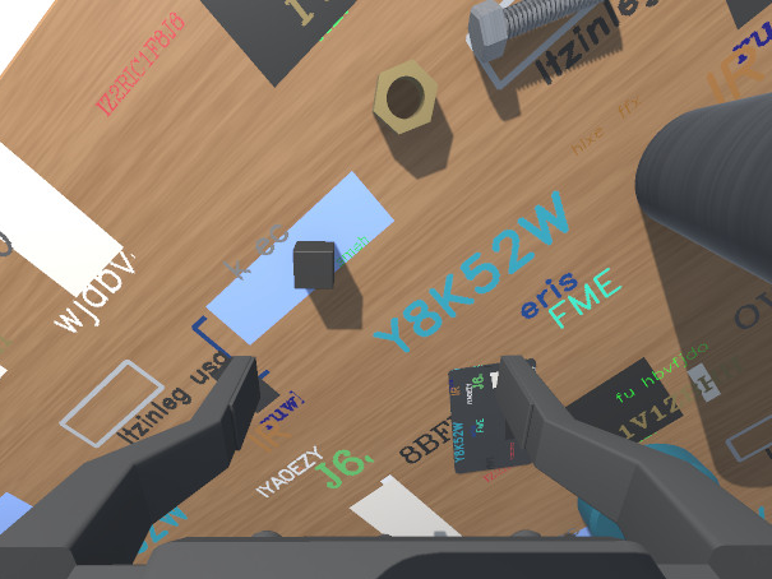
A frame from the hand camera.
Input: Which is nearer to the fingertips of the gripper, the card or the cube near 314,264?
Output: The cube.
Input: Left or right of the claw is the bolt?
Output: Right.
Input: How far are the fingers' ends from the point at 41,476? Round it.
Output: Approx. 0.28 m.
